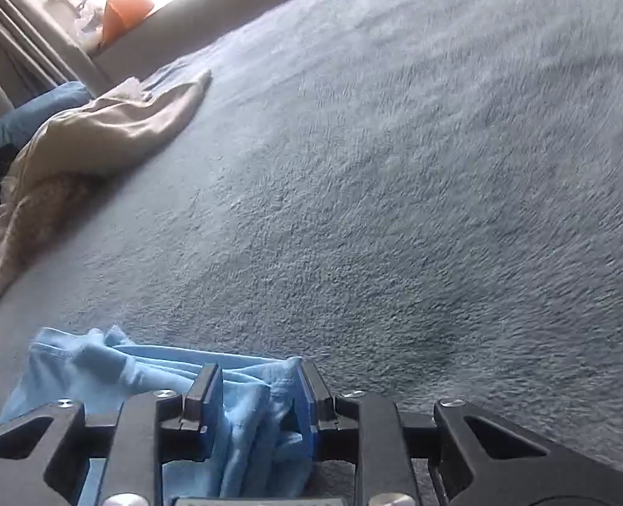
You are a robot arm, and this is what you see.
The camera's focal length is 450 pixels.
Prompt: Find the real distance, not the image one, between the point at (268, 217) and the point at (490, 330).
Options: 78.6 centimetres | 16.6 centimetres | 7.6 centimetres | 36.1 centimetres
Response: 16.6 centimetres

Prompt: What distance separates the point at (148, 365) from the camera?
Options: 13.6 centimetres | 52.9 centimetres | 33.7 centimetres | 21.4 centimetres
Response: 21.4 centimetres

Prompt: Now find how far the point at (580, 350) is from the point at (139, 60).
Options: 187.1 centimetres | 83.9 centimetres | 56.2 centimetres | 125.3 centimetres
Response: 187.1 centimetres

